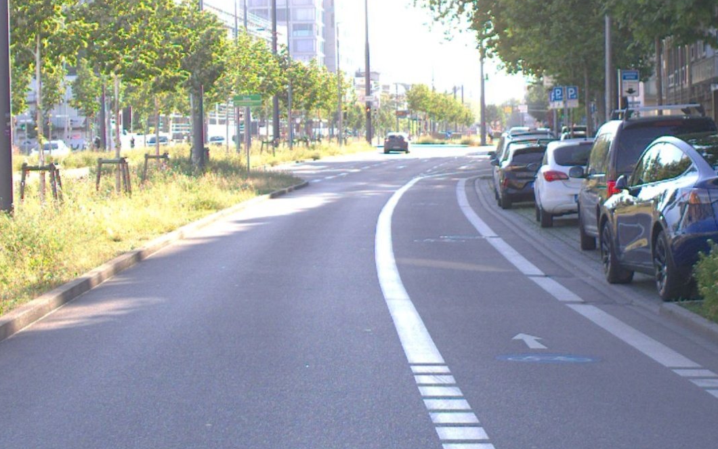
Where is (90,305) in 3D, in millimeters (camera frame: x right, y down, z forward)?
(-2428, 731, 20969)

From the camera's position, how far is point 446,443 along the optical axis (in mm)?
11531

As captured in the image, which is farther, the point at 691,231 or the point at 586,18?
the point at 586,18

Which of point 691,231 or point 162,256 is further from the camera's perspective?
point 162,256

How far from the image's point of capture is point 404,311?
2119 cm

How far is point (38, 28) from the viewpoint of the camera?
3798 cm

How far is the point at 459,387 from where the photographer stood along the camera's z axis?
1439 centimetres

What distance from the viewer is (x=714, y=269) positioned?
1992cm

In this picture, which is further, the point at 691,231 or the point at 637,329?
the point at 691,231

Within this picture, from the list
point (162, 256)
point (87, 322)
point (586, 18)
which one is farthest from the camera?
point (586, 18)

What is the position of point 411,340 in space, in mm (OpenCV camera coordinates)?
(403, 887, 17872)

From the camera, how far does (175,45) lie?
4913 cm

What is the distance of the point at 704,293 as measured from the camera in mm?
22500

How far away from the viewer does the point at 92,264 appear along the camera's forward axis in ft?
84.4

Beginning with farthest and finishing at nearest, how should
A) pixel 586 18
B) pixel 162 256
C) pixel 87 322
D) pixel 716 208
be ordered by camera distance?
1. pixel 586 18
2. pixel 162 256
3. pixel 716 208
4. pixel 87 322

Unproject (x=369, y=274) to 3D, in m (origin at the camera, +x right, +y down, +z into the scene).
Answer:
(0.12, 0.58, 27.04)

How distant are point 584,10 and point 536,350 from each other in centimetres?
4107

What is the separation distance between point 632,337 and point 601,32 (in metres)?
39.1

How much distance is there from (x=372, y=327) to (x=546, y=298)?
4.68 m

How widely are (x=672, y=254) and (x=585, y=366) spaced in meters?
7.40

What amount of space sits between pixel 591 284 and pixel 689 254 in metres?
3.27

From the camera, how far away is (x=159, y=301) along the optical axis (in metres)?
22.0

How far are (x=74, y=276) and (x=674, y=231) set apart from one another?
19.6 feet
